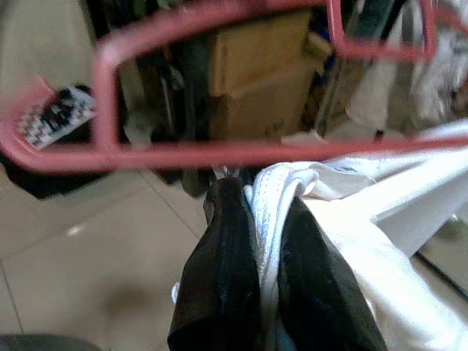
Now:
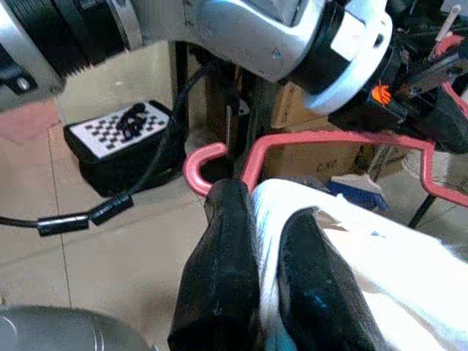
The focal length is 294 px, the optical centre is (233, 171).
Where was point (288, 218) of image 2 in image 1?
on the gripper
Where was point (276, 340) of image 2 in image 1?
on the gripper
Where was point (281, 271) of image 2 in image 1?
on the gripper
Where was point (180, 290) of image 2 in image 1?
on the gripper
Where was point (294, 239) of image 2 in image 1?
on the gripper
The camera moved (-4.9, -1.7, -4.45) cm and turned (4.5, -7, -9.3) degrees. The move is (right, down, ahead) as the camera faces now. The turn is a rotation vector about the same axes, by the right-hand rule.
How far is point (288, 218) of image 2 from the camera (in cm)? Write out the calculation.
Same point in image 1: it moves with the camera, so can't triangulate
Depth: about 7.4 cm
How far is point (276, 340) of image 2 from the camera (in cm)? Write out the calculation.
Same point in image 1: it moves with the camera, so can't triangulate
Depth: about 6.6 cm
